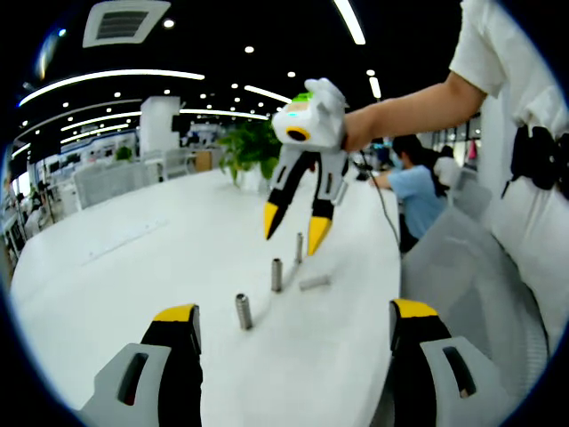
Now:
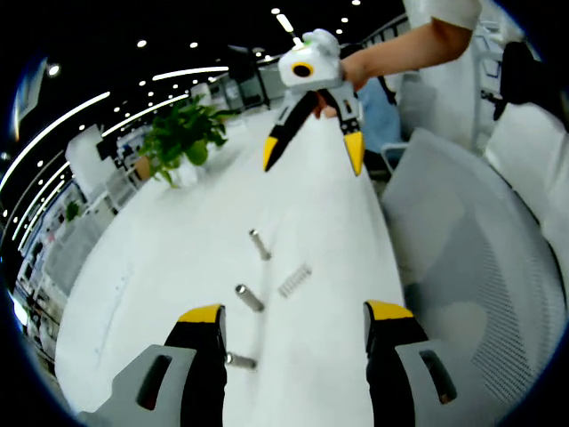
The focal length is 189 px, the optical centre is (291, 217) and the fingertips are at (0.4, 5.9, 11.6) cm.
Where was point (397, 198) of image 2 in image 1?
[417, 262]
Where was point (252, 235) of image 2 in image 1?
[299, 236]
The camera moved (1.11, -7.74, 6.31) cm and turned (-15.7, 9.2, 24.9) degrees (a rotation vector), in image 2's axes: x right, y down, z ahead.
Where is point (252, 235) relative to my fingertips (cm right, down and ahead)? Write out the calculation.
Same point in image 1: (299, 236)
Lens distortion: small
Corrected for the turn = (299, 236) rotated by (15.7, -9.2, -24.9) degrees = (265, 187)
Shift in y = 187 - 235 = -48 px
Pixels from centre = 187 - 217 = -30 px
Depth = (focal length * move down - pixels from centre * move ahead) / shift = (189 * (-7.74) - (-30) * 6.31) / (-48) = (-1462.86 - (-189.3)) / (-48) = -1273.56 / (-48) = 26.5 cm
Right of the camera = (x - centre x) * depth / focal length = (252 - 291) * 26.5 / 189 = -5.5 cm
Down from the camera = (y - centre y) * depth / focal length = (235 - 217) * 26.5 / 189 = 2.5 cm
Offset = (right, down, depth) - fingertips = (-5.5, 2.5, 26.5) - (0.4, 5.9, 11.6) = (-5.9, -3.4, 14.9) cm
Is that point where the fingertips would close? no
